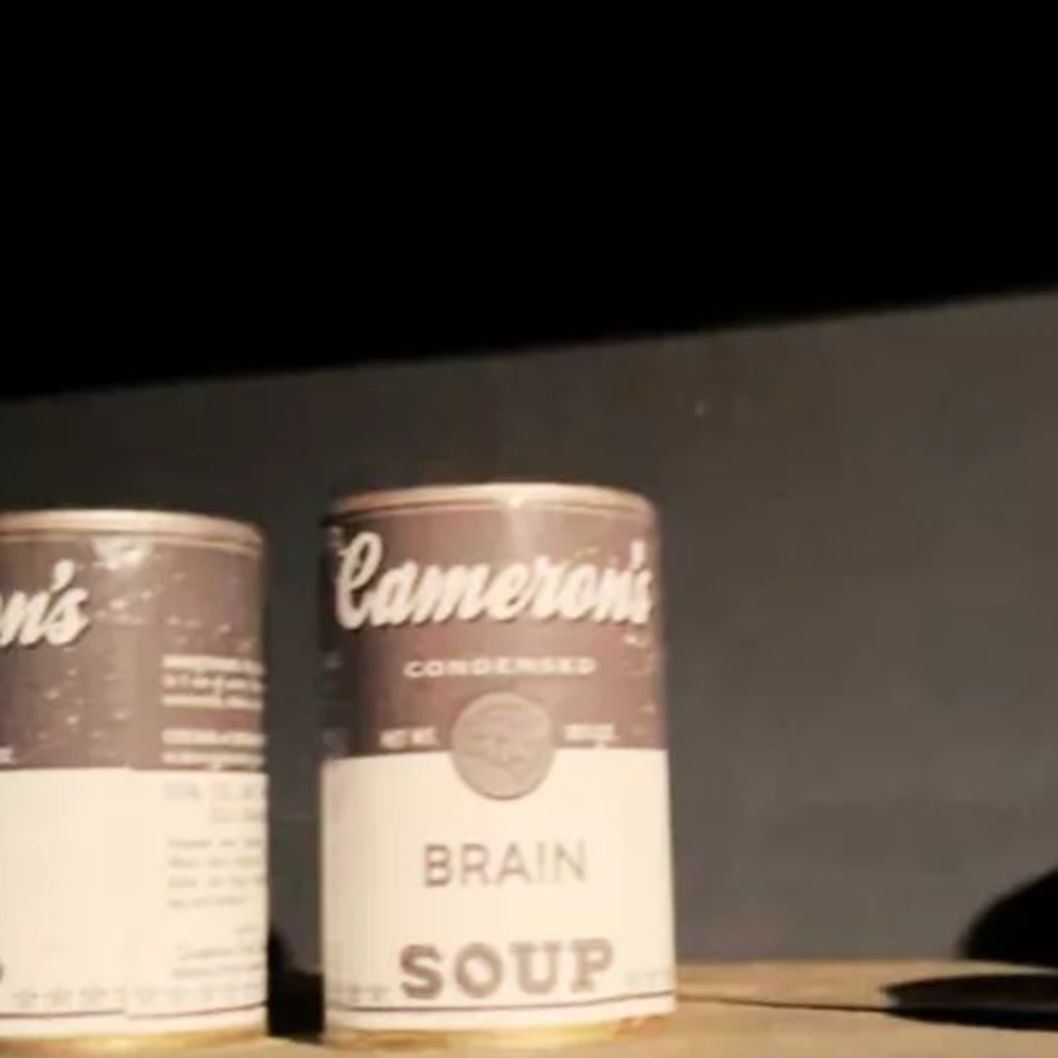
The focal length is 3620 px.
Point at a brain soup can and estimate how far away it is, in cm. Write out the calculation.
Location: (496, 768)
Edge pixels: (496, 485), (496, 1038)
Apparent size = 1038 - 485 = 553 px
Actual size: about 10.3 cm
Depth = focal length * actual size / apparent size = 3620 * 10.3 / 553 = 67.4 cm
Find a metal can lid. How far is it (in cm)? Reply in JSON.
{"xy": [102, 524], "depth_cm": 69.3}
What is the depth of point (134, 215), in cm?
91.1
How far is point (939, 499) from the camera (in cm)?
85.1
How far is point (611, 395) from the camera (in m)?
0.88
